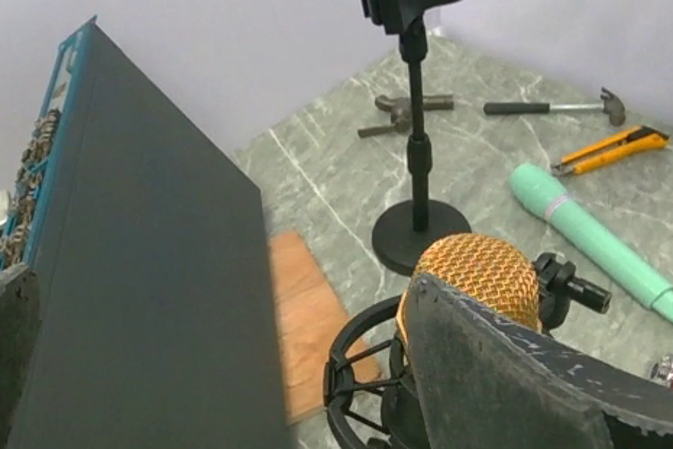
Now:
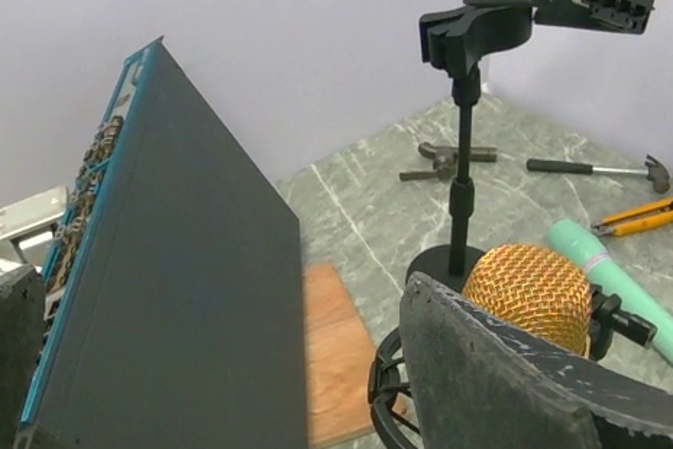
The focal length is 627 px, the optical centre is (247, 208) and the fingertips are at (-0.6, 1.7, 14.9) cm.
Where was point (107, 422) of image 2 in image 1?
[70, 439]
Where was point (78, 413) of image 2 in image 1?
[41, 434]
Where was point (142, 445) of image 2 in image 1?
out of view
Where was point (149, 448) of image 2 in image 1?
out of view
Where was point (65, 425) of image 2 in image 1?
out of view
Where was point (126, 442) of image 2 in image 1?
out of view
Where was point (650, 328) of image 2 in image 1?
[605, 294]
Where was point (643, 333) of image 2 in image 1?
[598, 301]
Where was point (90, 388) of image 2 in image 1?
[48, 407]
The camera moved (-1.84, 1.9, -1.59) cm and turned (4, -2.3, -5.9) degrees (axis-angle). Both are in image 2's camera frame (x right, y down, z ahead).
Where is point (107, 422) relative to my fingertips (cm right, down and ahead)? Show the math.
Same point in image 1: (70, 439)
Lens distortion: small
Without the rotation = (70, 439) rotated by (-4, 2.3, 5.9) degrees = (67, 468)
Shift in y = 468 - 422 = 46 px
Pixels from centre = 468 - 208 = 260 px
Depth = (focal length × move down - pixels from centre × move ahead) / shift = (627 × 1.9 - 260 × (-1.59)) / 46 = (1191.3 - (-413.4)) / 46 = 1604.7 / 46 = 34.9 cm
Right of the camera = (x - centre x) × depth / focal length = (107 - 247) × 34.9 / 627 = -7.8 cm
Down from the camera = (y - centre y) × depth / focal length = (422 - 208) × 34.9 / 627 = 11.9 cm
Offset = (right, down, depth) - fingertips = (-7.8, 11.9, 34.9) - (-0.6, 1.7, 14.9) = (-7.2, 10.2, 20.0) cm
Between the fingers? no
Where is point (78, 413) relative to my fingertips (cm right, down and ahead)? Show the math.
Same point in image 1: (41, 434)
Lens distortion: small
Without the rotation = (41, 434) rotated by (-4, 2.3, 5.9) degrees = (39, 460)
Shift in y = 460 - 413 = 47 px
Pixels from centre = 460 - 208 = 252 px
Depth = (focal length × move down - pixels from centre × move ahead) / shift = (627 × 1.9 - 252 × (-1.59)) / 47 = (1191.3 - (-400.68)) / 47 = 1591.98 / 47 = 33.9 cm
Right of the camera = (x - centre x) × depth / focal length = (78 - 247) × 33.9 / 627 = -9.1 cm
Down from the camera = (y - centre y) × depth / focal length = (413 - 208) × 33.9 / 627 = 11.1 cm
Offset = (right, down, depth) - fingertips = (-9.1, 11.1, 33.9) - (-0.6, 1.7, 14.9) = (-8.5, 9.4, 19.0) cm
Between the fingers? no
